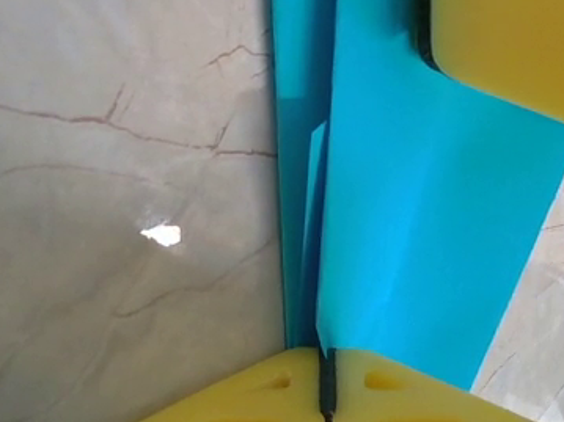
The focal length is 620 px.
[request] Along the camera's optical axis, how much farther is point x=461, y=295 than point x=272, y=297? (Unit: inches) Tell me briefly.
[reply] 1.4 inches more distance.
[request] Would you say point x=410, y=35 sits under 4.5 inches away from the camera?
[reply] yes
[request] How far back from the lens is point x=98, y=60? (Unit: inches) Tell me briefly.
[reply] About 2.4 inches from the camera.
